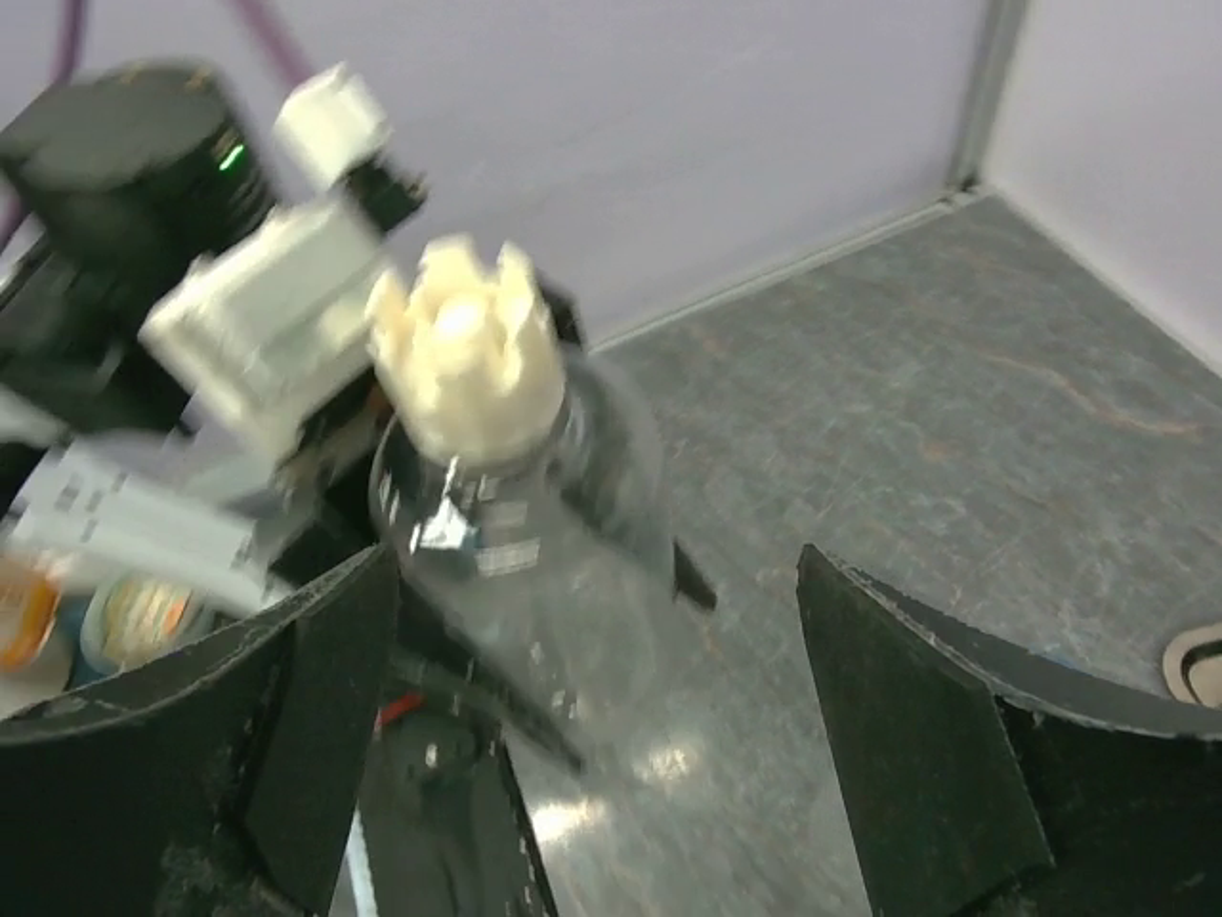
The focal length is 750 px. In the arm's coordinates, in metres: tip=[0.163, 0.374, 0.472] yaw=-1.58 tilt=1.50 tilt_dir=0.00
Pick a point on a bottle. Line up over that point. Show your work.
Bottle: at (520, 507)
Going straight down, the gripper lands at: (603, 581)
Gap right in the picture ≈ -0.014 m
Gap up in the picture ≈ 0.009 m
Picture right, in the arm's axes = (cos(yaw), sin(yaw)) = (cos(-1.58), sin(-1.58)) = (-0.009, -1.000)
Picture up, in the arm's axes = (-sin(yaw), cos(yaw)) = (1.000, -0.009)
Move = gap right × picture right + gap up × picture up = -0.014 × (-0.009, -1.000) + 0.009 × (1.000, -0.009) = (0.009, 0.014) m
Goal = tip + move = (0.163, 0.374) + (0.009, 0.014) = (0.172, 0.388) m
Length of the move = √(0.009² + 0.014²) = 0.017 m
Lined up to begin with (within 0.02 m)? 0.017 < 0.02, so yes
